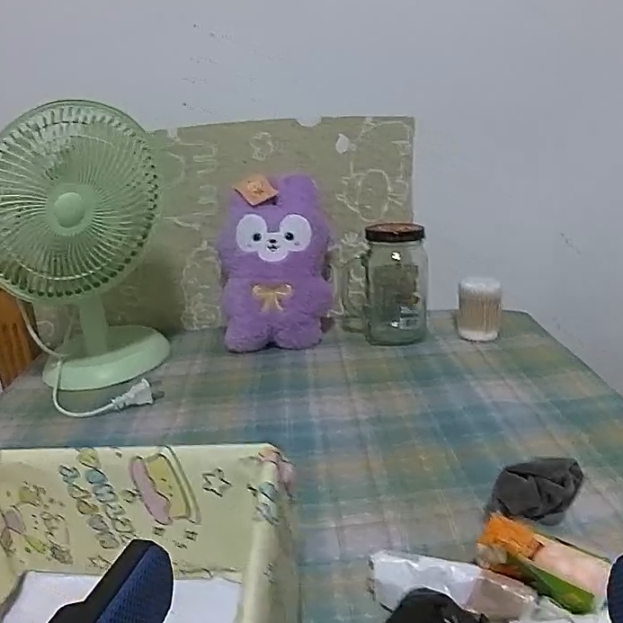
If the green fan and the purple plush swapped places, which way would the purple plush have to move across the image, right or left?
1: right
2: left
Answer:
2
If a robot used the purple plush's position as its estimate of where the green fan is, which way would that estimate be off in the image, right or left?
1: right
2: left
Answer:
1
